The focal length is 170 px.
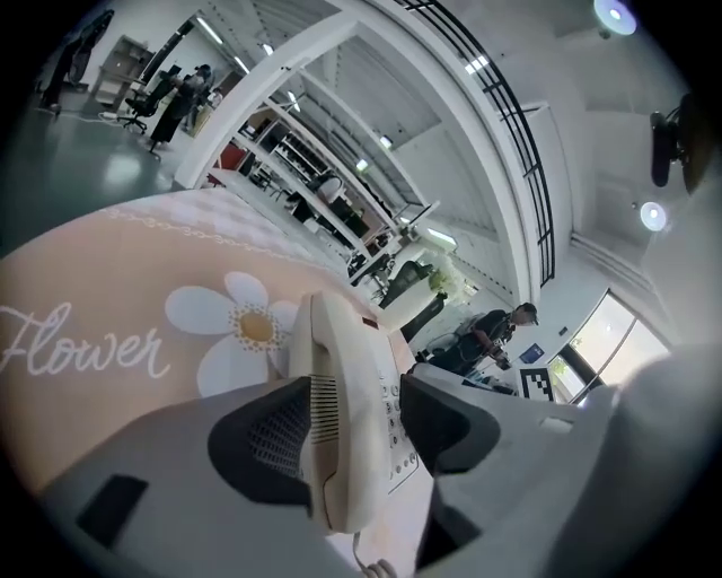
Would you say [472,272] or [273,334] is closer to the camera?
[273,334]

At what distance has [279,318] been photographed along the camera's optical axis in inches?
8.33

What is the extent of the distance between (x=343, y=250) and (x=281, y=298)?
7.563 feet

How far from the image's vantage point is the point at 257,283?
0.224m

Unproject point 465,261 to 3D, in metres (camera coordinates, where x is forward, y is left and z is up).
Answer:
(4.423, -3.050, 0.843)

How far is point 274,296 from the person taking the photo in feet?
0.772

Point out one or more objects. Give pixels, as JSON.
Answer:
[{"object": "handset", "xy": [333, 384]}]

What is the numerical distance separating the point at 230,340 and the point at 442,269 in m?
0.404

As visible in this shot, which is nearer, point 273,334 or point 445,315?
point 273,334

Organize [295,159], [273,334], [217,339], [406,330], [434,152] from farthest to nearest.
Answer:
[295,159] > [434,152] > [406,330] > [273,334] > [217,339]

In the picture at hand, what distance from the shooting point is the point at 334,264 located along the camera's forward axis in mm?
1966

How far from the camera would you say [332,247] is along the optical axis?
7.905ft

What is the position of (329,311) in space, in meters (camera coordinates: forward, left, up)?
(0.144, 0.025, -0.018)

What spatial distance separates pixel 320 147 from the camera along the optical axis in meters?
1.219

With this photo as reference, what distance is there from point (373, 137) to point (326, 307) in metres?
1.779

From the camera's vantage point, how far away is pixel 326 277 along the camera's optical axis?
43.9 centimetres

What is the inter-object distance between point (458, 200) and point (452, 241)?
99.7 centimetres

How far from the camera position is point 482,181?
1508mm
